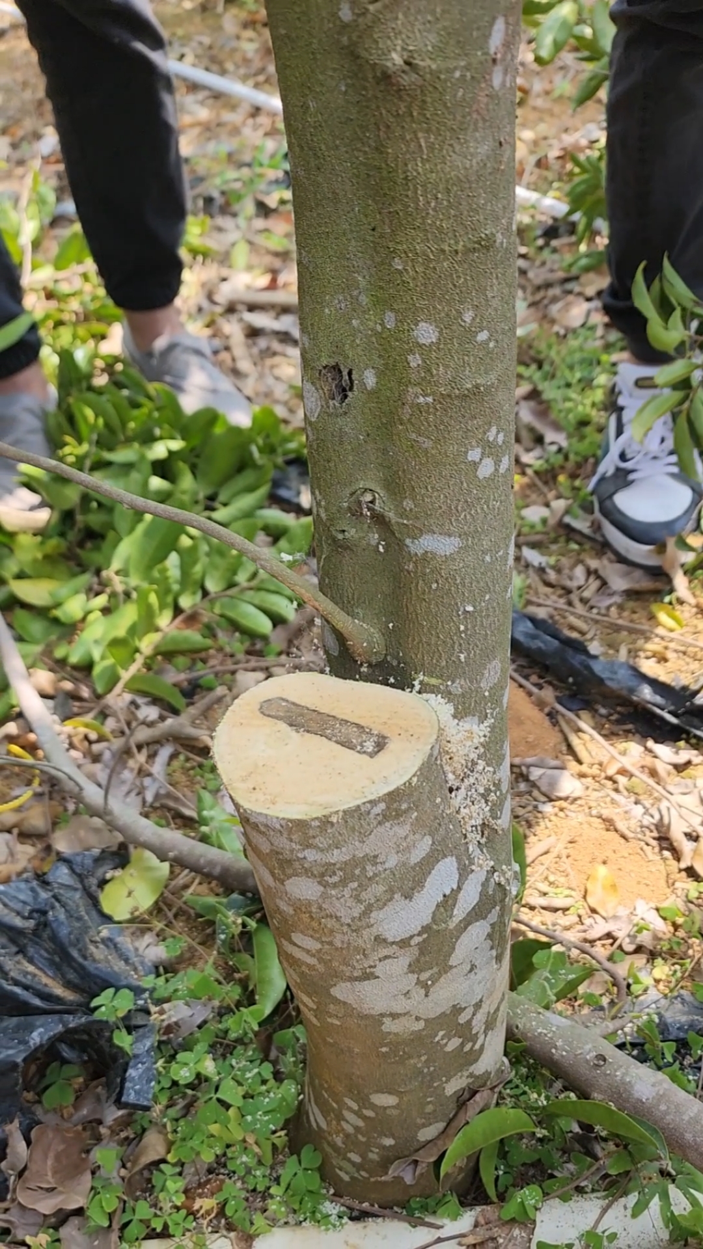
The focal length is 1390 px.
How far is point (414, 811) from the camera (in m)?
0.673
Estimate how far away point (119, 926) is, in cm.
97.0
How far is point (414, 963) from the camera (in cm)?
71.9
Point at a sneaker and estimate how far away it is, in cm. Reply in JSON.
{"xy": [189, 374], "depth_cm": 141.7}
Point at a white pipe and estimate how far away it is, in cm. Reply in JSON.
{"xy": [226, 86], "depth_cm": 203.5}
